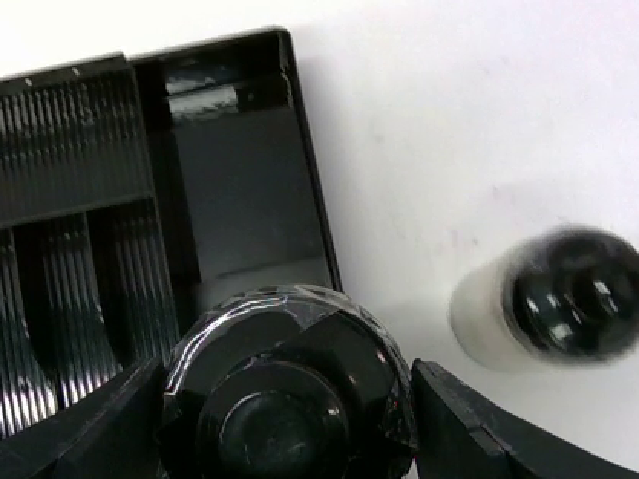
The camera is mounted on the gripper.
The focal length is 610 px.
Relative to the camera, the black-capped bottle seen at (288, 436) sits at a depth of 0.113 m.
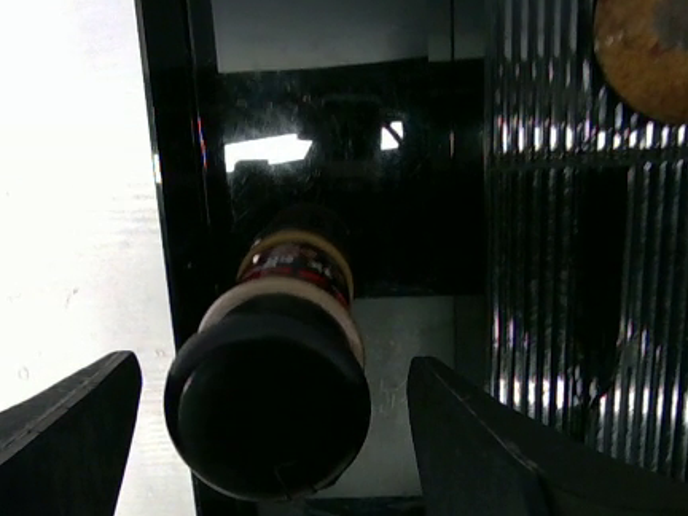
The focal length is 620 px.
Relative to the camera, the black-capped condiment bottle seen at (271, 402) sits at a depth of 0.112 m.
